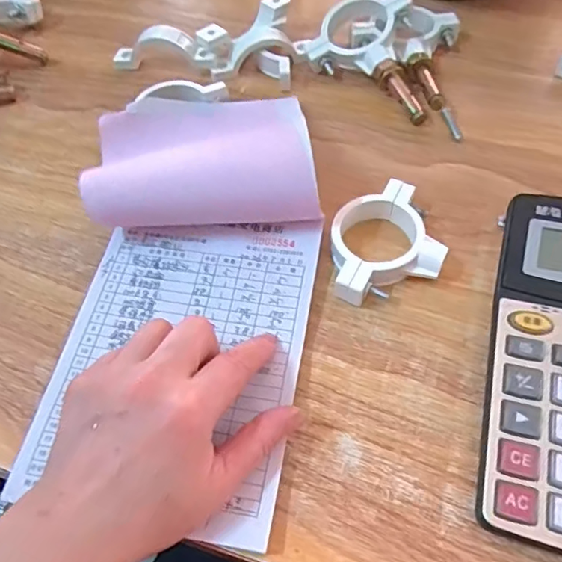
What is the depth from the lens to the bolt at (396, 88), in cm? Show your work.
Opposite edges: (378, 64), (426, 119)
Physical size across the view ~ 5.5 cm
Size in pixels = sqrt((426 - 378)**2 + (119 - 64)**2) = 73 px
Focal length ~ 540 px
Depth = focal length * physical size / size in pixels = 540 * 5.5 / 73 = 40.7 cm
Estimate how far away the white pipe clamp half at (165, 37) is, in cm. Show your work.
Opposite edges: (117, 49), (231, 49)
Physical size across the view ~ 9.4 cm
Size in pixels = 231 - 117 = 114 px
Depth = focal length * physical size / size in pixels = 540 * 9.4 / 114 = 44.5 cm
